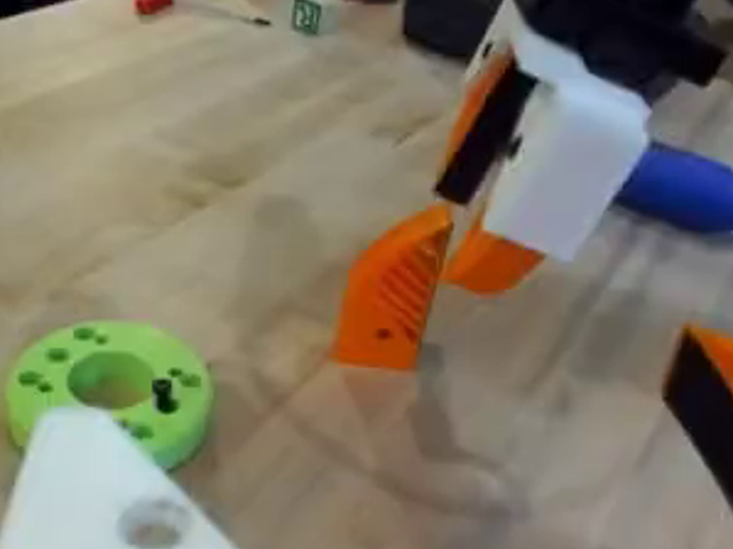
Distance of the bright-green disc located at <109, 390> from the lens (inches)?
It's 15.9 inches away.
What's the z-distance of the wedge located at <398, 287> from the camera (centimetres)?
About 41.9 centimetres.
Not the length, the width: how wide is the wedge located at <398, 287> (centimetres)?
The wedge located at <398, 287>: about 4.2 centimetres.
